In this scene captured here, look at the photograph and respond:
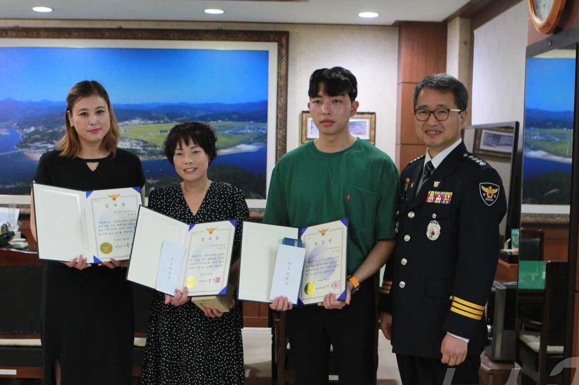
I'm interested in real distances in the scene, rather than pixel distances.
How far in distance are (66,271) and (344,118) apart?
1150mm

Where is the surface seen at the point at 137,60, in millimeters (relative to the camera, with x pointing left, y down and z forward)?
(1345, -1165, 5264)

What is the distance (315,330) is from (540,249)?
848mm

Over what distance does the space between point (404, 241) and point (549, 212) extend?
54 centimetres

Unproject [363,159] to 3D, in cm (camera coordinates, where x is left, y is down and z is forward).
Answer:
(-26, -11, 208)

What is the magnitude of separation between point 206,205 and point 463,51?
322 centimetres

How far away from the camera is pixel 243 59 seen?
526cm

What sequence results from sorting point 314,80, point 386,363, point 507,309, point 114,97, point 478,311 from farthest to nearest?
point 114,97 → point 386,363 → point 507,309 → point 314,80 → point 478,311

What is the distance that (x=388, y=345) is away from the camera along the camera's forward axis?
457 cm

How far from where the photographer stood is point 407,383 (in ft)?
6.50

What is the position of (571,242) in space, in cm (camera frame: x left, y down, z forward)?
(-90, 16, 190)

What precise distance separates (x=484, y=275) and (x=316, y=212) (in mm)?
601

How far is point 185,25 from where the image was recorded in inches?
206

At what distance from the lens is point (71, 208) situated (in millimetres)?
2097

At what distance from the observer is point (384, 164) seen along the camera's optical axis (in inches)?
82.1

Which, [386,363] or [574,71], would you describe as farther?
[386,363]

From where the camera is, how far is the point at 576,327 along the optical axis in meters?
1.90

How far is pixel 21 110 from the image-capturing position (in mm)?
5332

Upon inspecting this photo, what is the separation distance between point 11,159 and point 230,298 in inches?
157

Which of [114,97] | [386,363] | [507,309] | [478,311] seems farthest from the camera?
[114,97]

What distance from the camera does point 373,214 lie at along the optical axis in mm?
2060

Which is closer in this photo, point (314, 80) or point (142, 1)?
point (314, 80)

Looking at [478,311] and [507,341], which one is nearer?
[478,311]
